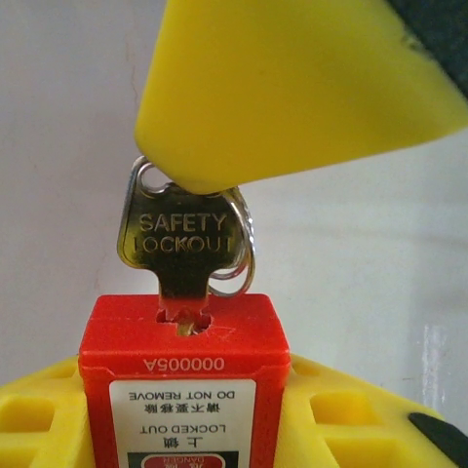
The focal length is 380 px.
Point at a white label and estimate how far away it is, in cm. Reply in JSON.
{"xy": [172, 423], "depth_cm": 7.1}
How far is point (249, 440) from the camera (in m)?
0.07
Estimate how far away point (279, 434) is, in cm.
7.2
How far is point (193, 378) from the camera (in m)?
0.07
